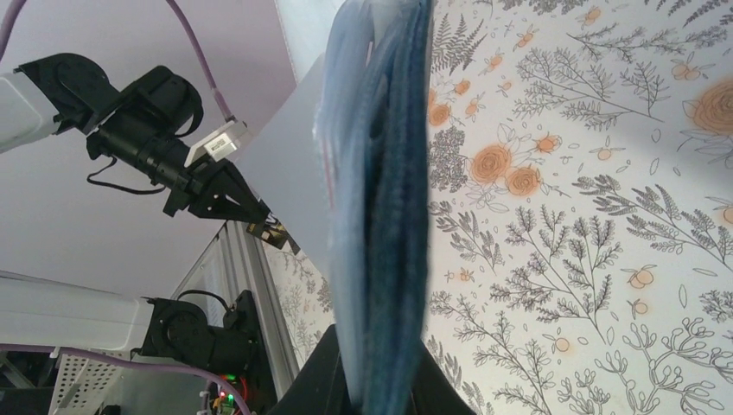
How far away does the spot at pixel (205, 22) sit from the point where this was shot? Measure in centimetres. A rough figure will do. Don't use digits.
Fifty-three centimetres
distance camera the spot at pixel (161, 117)
Measure in centimetres. A rough figure will do. Don't use digits.
Forty-five centimetres
In this picture, how far from the camera is the spot at pixel (522, 148)? Measure in centimetres. A rough figure will do. Don't use digits.
Thirty-four centimetres
Compute the depth of the spot at pixel (613, 366) in camera coordinates. Measure in centimetres. A rough figure will do. Don't use digits.
Twenty-three centimetres
How do the spot at pixel (362, 390) and the spot at pixel (112, 352) compare, which is closer to the camera?
The spot at pixel (362, 390)
